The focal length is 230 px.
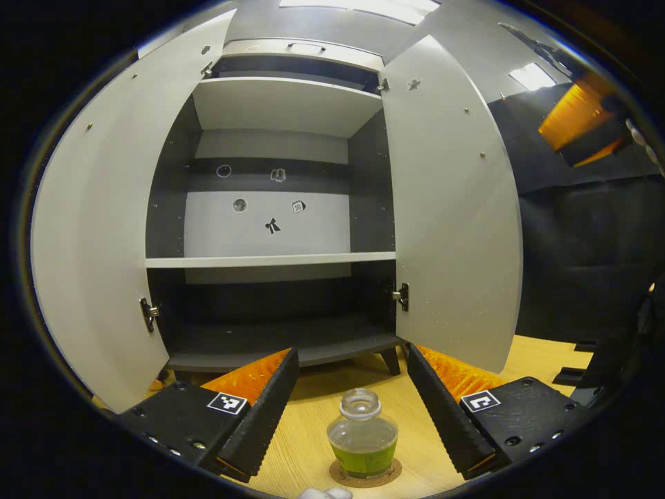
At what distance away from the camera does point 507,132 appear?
2.563 ft

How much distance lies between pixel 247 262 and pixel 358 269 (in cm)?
33.5

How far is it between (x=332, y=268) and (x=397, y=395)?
42.1 cm

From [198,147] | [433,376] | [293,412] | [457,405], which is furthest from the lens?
[198,147]

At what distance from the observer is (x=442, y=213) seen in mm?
307

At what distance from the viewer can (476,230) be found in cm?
24.9

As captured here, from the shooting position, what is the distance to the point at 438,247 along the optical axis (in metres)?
0.316

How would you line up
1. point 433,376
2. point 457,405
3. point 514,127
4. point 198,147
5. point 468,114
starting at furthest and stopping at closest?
1. point 514,127
2. point 198,147
3. point 468,114
4. point 433,376
5. point 457,405

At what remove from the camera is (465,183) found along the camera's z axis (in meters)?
0.259

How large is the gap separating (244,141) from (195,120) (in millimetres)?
181

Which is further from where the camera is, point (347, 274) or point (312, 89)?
point (347, 274)

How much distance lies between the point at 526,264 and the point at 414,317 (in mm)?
915

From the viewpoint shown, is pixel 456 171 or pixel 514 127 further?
pixel 514 127

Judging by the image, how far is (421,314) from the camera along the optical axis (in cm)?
35.1

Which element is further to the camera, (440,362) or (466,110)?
(466,110)

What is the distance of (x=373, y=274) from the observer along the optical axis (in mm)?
514

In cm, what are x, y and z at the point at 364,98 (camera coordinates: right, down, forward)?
(6.5, -42.9, 43.2)

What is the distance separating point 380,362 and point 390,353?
116mm

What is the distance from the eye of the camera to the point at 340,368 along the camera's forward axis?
19.67 inches

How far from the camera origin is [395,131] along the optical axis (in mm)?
406

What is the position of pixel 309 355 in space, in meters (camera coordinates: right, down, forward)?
(-0.045, 0.213, 0.356)

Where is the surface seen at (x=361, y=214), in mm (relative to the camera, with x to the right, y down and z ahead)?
(77, -106, 586)

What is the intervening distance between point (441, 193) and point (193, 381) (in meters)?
0.692
